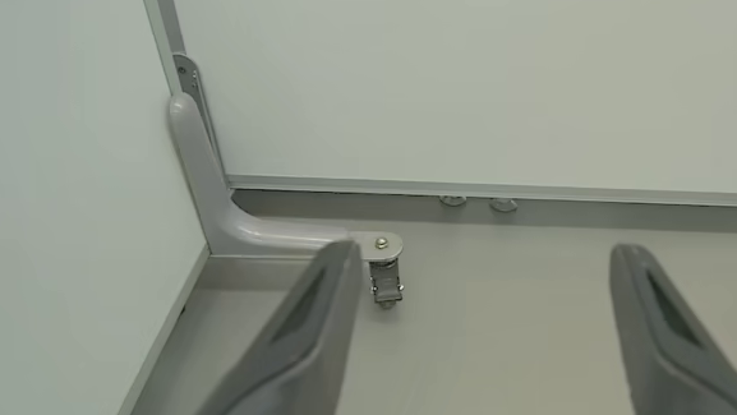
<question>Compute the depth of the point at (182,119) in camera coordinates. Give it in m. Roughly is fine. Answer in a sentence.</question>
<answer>In camera coordinates, the point at (182,119) has a depth of 0.61m.</answer>
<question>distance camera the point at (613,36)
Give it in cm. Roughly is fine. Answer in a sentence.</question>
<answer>The point at (613,36) sits 63cm from the camera.</answer>
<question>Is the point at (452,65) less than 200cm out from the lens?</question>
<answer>Yep</answer>
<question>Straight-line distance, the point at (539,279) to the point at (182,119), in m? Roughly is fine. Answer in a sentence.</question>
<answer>The segment joining the point at (539,279) and the point at (182,119) has a length of 0.44m.</answer>
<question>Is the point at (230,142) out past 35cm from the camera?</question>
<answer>Yep</answer>
